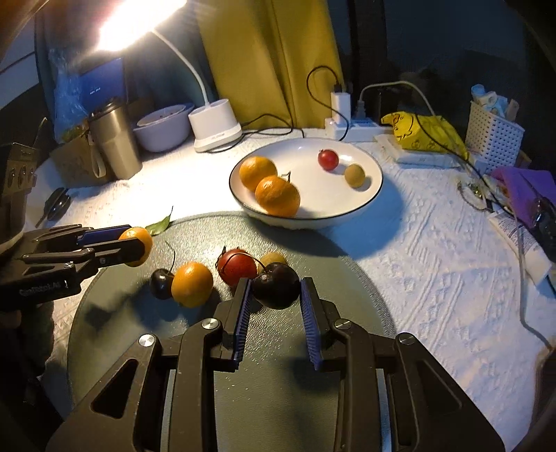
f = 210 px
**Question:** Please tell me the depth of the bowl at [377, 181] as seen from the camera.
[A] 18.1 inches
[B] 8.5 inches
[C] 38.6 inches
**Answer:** B

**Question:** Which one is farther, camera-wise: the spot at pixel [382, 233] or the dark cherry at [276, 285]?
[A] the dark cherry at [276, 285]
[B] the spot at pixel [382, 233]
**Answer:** B

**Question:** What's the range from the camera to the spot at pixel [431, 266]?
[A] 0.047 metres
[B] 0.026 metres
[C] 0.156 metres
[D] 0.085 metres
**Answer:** C

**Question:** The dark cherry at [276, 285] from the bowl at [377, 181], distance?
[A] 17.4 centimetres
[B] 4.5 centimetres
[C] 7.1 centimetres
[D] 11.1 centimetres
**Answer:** A

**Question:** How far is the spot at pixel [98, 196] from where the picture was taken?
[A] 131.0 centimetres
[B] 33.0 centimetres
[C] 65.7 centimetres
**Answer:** B

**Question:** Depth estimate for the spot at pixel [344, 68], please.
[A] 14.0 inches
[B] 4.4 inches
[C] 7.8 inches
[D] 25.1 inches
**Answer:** A

